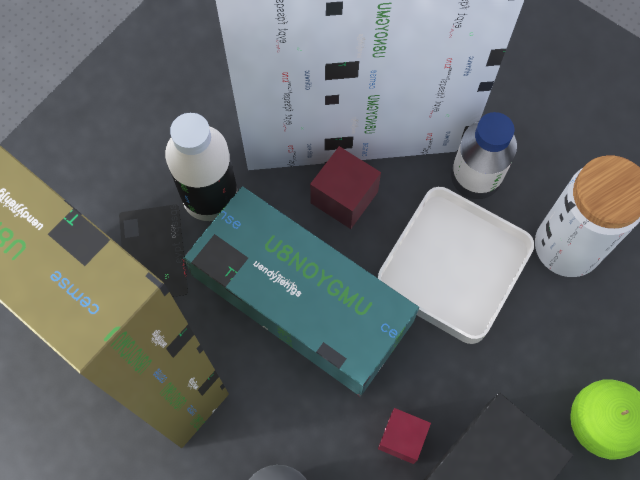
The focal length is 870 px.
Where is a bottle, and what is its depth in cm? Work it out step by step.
Pixel: (200, 166)
Opposite edges: (173, 176), (229, 155)
Span in pixels = sqrt((229 - 173)^2 + (176 - 155)^2) = 60 px
Physical span ≈ 4.8 cm
Depth = focal length * physical span / span in pixels = 870 * 4.8 / 60 = 69.6 cm
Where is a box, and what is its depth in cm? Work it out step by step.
Pixel: (301, 290)
Opposite edges: (211, 224), (390, 352)
Span in pixels = sqrt((390 - 211)^2 + (352 - 224)^2) = 220 px
Physical span ≈ 18.3 cm
Depth = focal length * physical span / span in pixels = 870 * 18.3 / 220 = 72.4 cm
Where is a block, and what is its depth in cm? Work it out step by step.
Pixel: (344, 187)
Opposite edges: (327, 213), (361, 161)
Span in pixels = sqrt((361 - 327)^2 + (213 - 161)^2) = 62 px
Physical span ≈ 5.6 cm
Depth = focal length * physical span / span in pixels = 870 * 5.6 / 62 = 78.6 cm
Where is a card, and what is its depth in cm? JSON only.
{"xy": [157, 244], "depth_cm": 77.3}
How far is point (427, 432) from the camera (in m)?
0.688
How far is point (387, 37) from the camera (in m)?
0.611
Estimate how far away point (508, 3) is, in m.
0.587
